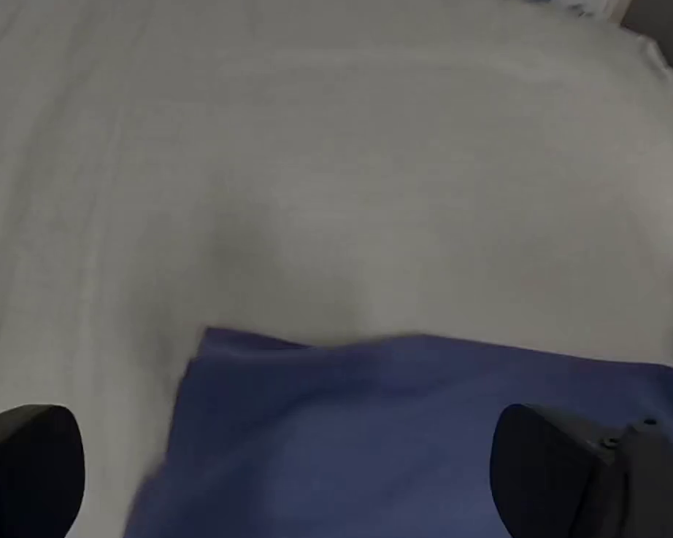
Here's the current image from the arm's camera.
Relative to the camera, the point at (114, 236) sits at a depth of 25.3cm.
In camera coordinates, the point at (443, 127) has a depth of 37.0cm.
From the lens, the point at (340, 368) is about 24.0cm away.
In this photo, of the point at (58, 137) and the point at (217, 52), the more distant one is the point at (217, 52).
In this photo, of the point at (336, 127) and the point at (406, 343), the more distant one is the point at (336, 127).
The real-world distance between the point at (340, 368) and the point at (58, 137) is approximately 29.1cm.
